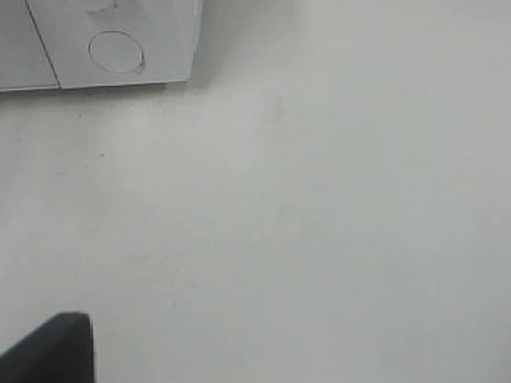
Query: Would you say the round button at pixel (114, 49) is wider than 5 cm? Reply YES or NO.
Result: NO.
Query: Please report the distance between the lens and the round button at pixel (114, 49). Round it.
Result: 49 cm.
